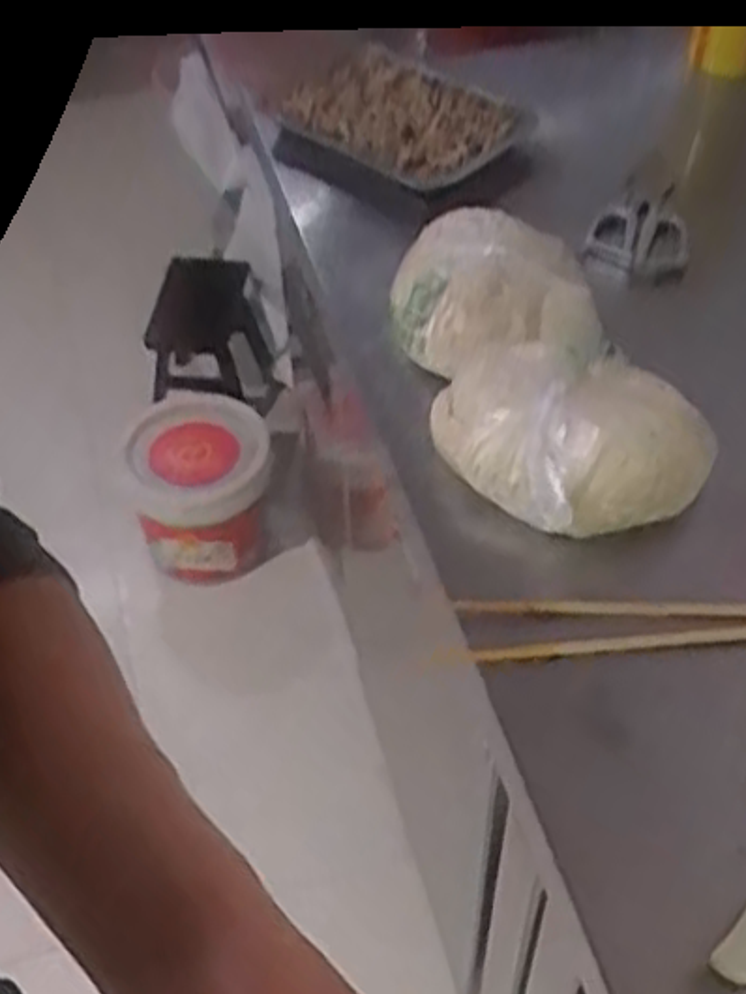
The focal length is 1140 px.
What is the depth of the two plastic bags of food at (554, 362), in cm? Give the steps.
Edge pixels: (430, 222), (669, 519)
Physical size ≈ 28.1 cm
Apparent size = √((669 − 430)² + (519 − 222)²) = 381 px
Depth = focal length × physical size / apparent size = 1140 × 28.1 / 381 = 84.1 cm
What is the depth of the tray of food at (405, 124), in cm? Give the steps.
Edge pixels: (297, 83), (484, 170)
Physical size ≈ 19.2 cm
Apparent size = √((484 − 297)² + (170 − 83)²) = 206 px
Depth = focal length × physical size / apparent size = 1140 × 19.2 / 206 = 106.3 cm
